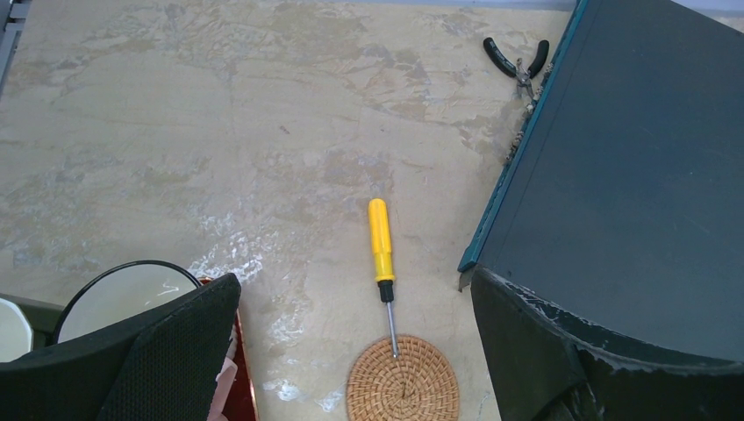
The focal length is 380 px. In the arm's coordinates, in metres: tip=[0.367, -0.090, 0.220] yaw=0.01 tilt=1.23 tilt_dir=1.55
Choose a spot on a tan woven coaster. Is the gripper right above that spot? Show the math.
Tan woven coaster: at (401, 389)
Spot straight below the gripper: (344, 330)
Error right in the picture ≈ 0.051 m
Error up in the picture ≈ -0.049 m
Picture right, in the arm's axes = (cos(yaw), sin(yaw)) = (cos(0.01), sin(0.01)) = (1.000, 0.010)
Picture up, in the arm's axes = (-sin(yaw), cos(yaw)) = (-0.010, 1.000)
Move = error right × picture right + error up × picture up = 0.051 × (1.000, 0.010) + (-0.049) × (-0.010, 1.000) = (0.051, -0.048) m
Target = tip + move = (0.367, -0.090) + (0.051, -0.048) = (0.418, -0.138) m
Length of the move = √(0.051² + (-0.048)²) = 0.070 m
Lined up (within 0.02 m)? 0.070 ≥ 0.02, so no
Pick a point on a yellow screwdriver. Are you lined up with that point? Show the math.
Yellow screwdriver: at (378, 208)
Spot straight below the gripper: (344, 330)
Error right in the picture ≈ 0.028 m
Error up in the picture ≈ 0.112 m
Picture right, in the arm's axes = (cos(yaw), sin(yaw)) = (cos(0.01), sin(0.01)) = (1.000, 0.010)
Picture up, in the arm's axes = (-sin(yaw), cos(yaw)) = (-0.010, 1.000)
Move = error right × picture right + error up × picture up = 0.028 × (1.000, 0.010) + 0.112 × (-0.010, 1.000) = (0.027, 0.112) m
Target = tip + move = (0.367, -0.090) + (0.027, 0.112) = (0.394, 0.022) m
Length of the move = √(0.027² + 0.112²) = 0.115 m
Lined up (within 0.02 m)? 0.115 ≥ 0.02, so no
